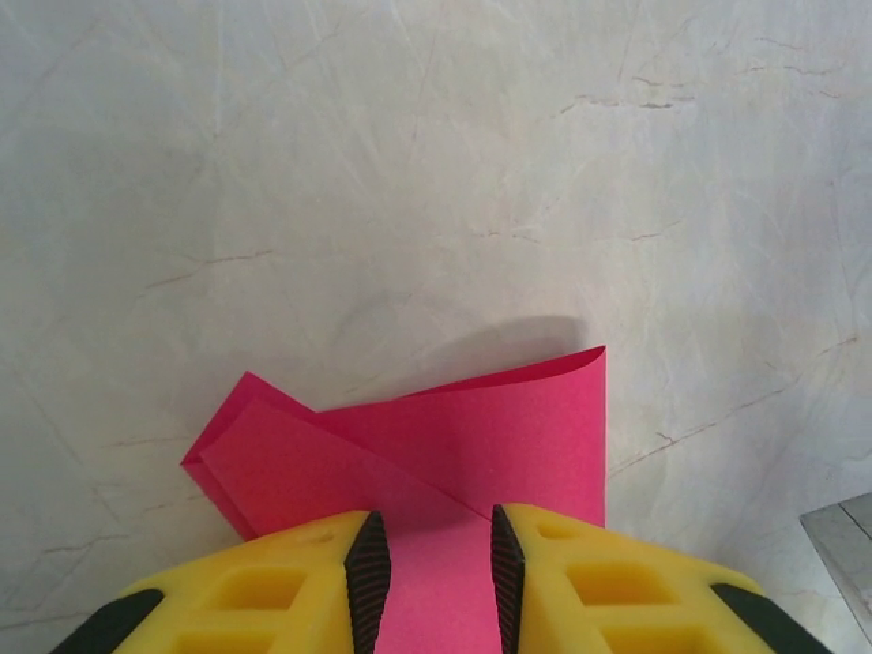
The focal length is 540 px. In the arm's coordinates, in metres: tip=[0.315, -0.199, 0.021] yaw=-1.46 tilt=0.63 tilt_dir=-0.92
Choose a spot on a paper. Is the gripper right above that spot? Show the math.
Paper: at (463, 436)
Spot straight below the gripper: (420, 521)
Offset right in the image: about 0.009 m
Offset up in the image: about 0.014 m
Image right, in the arm's axes = (cos(yaw), sin(yaw)) = (cos(-1.46), sin(-1.46)) = (0.111, -0.994)
Image up, in the arm's axes = (-sin(yaw), cos(yaw)) = (0.994, 0.111)
Move = offset right * image right + offset up * image up = 0.009 * (0.111, -0.994) + 0.014 * (0.994, 0.111) = (0.015, -0.007) m
Target = tip + move = (0.315, -0.199) + (0.015, -0.007) = (0.330, -0.206) m
Length of the move = sqrt(0.015^2 + (-0.007)^2) = 0.017 m
Lined up (within 0.02 m)? 0.017 < 0.02, so yes
